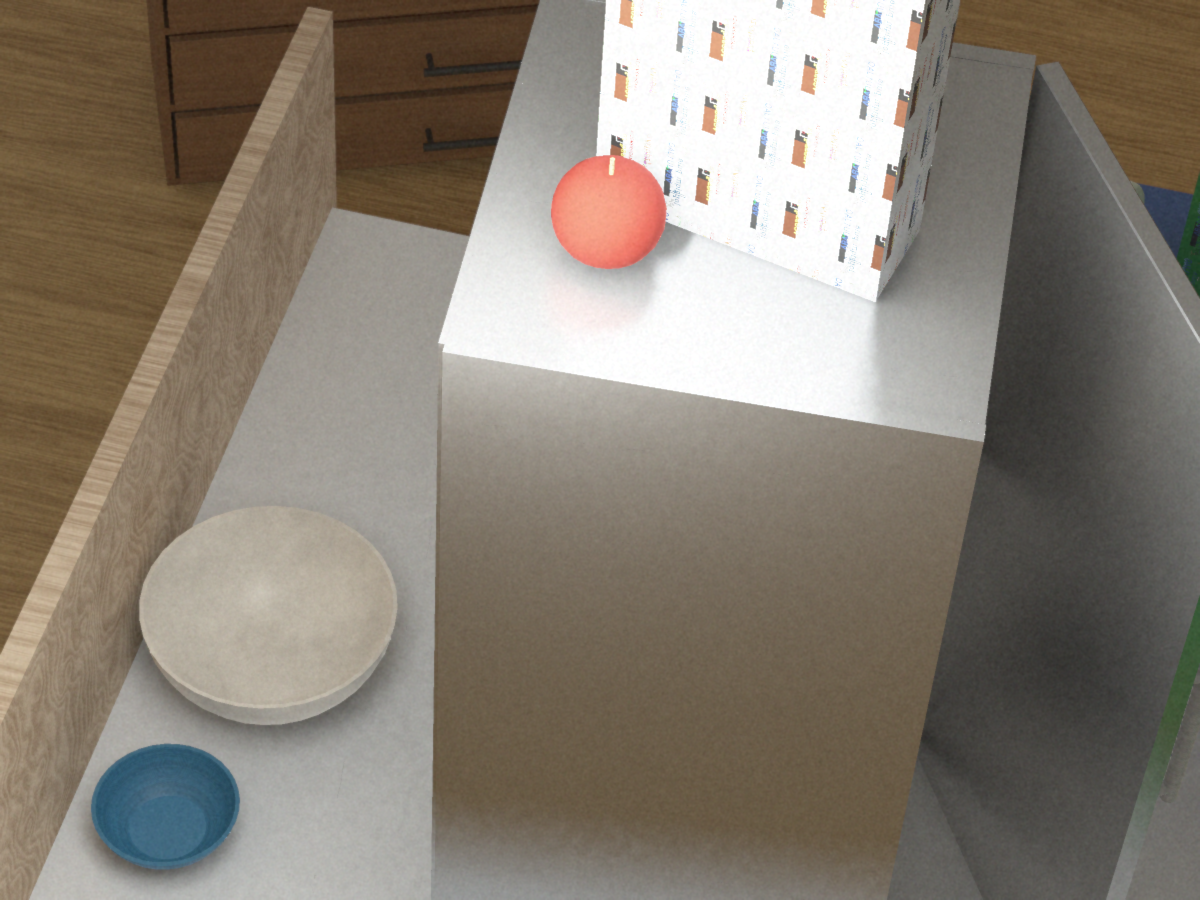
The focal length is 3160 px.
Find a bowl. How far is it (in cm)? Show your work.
Position in the image: (165, 806)
Edge pixels: (91, 807), (239, 807)
Span in the image = 239 - 91 = 148 px
Physical span ≈ 10.0 cm
Depth = focal length × physical span / span in the image = 3160 × 10.0 / 148 = 213.5 cm
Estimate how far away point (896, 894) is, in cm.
217.3
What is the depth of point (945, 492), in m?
1.632
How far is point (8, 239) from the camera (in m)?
3.813
